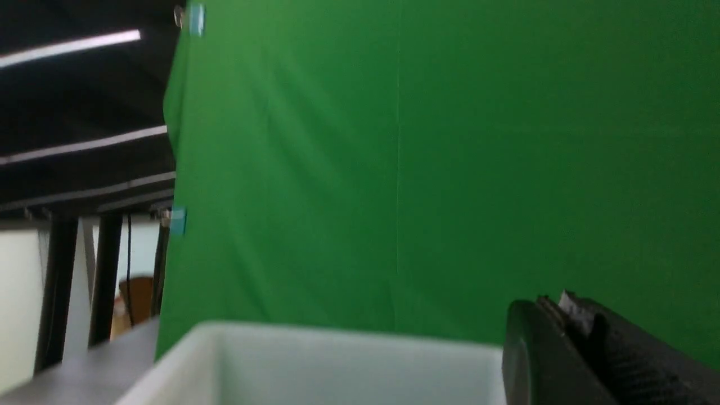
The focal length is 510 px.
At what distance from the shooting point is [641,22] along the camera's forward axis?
0.593 m

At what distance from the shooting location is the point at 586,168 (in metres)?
0.602

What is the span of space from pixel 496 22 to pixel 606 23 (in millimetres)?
125

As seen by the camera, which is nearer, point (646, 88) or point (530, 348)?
point (530, 348)

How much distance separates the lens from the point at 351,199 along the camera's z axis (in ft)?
2.111

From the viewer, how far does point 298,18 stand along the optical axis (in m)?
0.649

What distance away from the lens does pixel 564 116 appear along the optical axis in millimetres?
606

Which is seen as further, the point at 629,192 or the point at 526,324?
the point at 629,192

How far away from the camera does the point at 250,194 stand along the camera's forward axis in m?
0.661

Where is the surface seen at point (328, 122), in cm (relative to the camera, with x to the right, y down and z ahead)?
(-4.3, -11.0, 64.6)

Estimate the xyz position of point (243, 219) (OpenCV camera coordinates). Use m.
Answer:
(-0.154, 0.013, 0.661)

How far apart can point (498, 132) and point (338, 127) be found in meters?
0.198

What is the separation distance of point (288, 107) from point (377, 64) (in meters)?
0.125

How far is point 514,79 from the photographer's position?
615 mm

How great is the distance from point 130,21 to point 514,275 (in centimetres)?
255.4

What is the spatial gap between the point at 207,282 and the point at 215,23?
33.7cm

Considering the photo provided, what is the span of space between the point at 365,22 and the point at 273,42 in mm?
121

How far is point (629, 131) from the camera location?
59.5cm

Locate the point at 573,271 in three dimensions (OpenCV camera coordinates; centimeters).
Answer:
(24.9, 7.4, 60.2)

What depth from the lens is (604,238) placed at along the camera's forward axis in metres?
0.598

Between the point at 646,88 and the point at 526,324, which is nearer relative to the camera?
the point at 526,324
